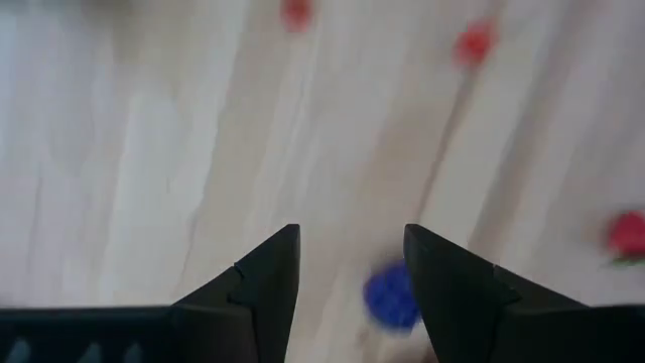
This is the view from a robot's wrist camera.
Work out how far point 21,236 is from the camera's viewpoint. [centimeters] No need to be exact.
Depth: 36 cm.
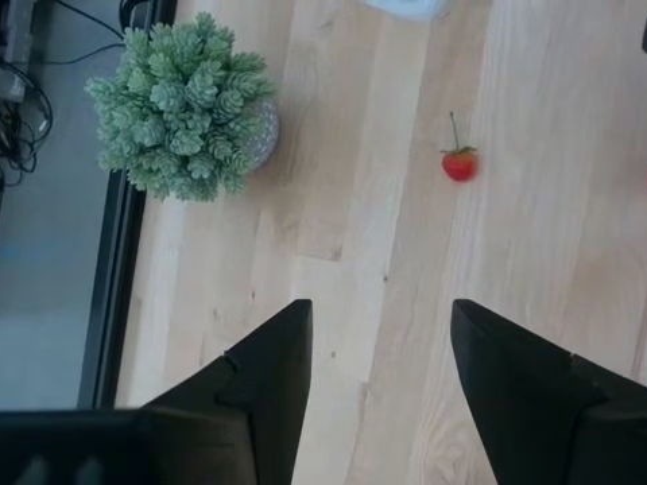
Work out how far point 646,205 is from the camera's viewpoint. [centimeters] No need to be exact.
Depth: 29 cm.
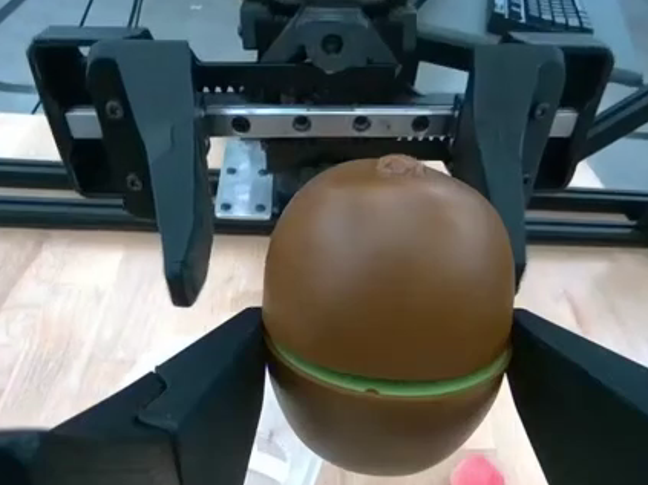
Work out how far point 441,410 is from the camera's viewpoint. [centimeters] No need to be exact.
Depth: 9 cm.
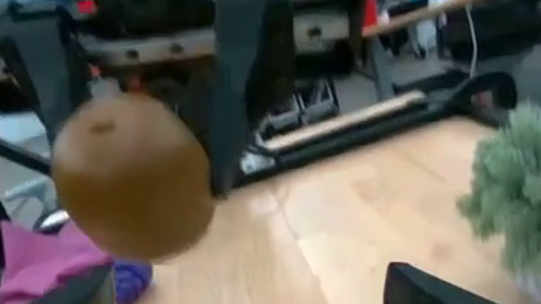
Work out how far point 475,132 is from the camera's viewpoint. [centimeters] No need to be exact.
Depth: 70 cm.
